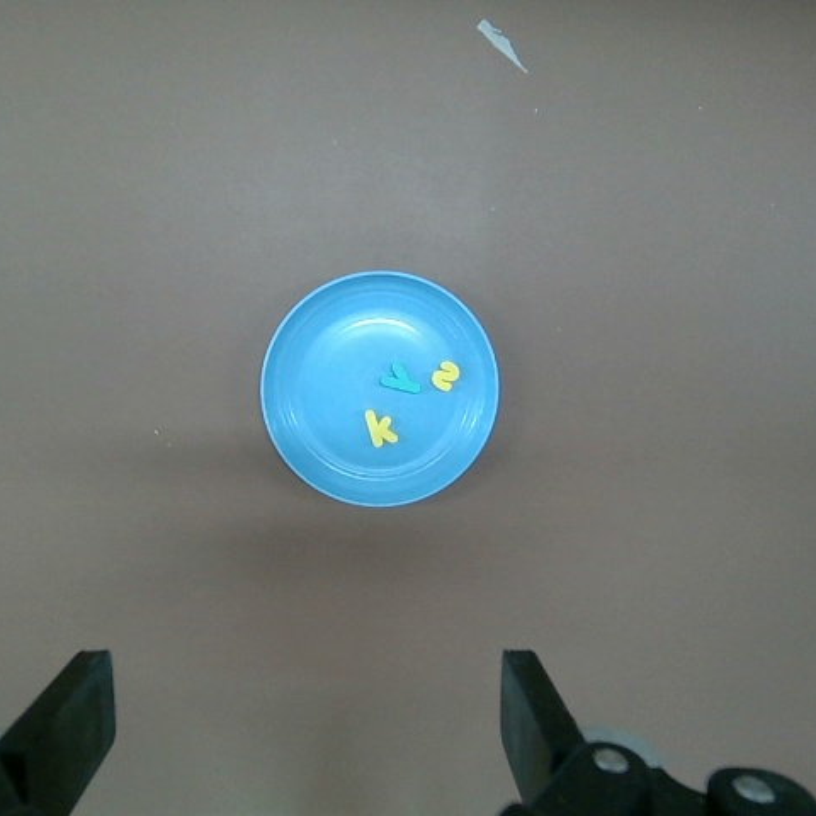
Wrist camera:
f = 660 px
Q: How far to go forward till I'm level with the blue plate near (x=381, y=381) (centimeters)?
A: In the pointing direction, the distance still to close between the jaws and the blue plate near (x=381, y=381) is 40.5 centimeters.
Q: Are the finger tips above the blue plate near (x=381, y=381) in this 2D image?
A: No.
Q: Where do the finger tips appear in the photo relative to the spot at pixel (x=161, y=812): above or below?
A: The finger tips appear above the spot at pixel (x=161, y=812) in the photo.
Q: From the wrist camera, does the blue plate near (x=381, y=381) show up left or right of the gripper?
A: With respect to the fingers, the blue plate near (x=381, y=381) is located on the right.
